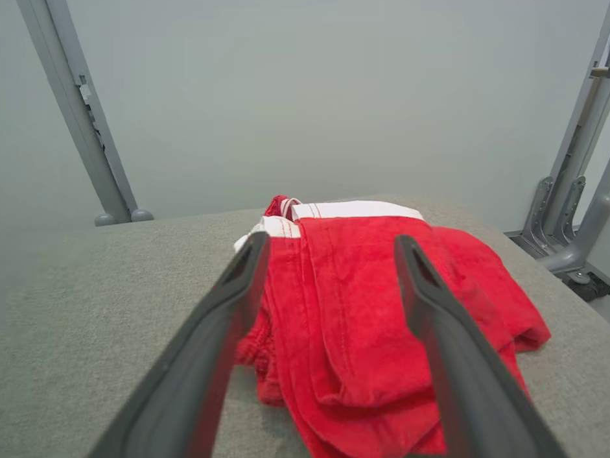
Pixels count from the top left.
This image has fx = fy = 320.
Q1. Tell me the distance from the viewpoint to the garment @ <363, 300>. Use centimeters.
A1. ~17.6 centimeters.

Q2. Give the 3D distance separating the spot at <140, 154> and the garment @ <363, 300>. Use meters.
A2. ~0.593 meters.

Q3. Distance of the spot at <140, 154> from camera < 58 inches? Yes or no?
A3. Yes.

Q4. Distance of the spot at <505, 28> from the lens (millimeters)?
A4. ~552 millimeters.

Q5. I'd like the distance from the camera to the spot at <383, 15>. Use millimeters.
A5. ~532 millimeters.

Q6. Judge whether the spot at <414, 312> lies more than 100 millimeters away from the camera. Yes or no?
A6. No.

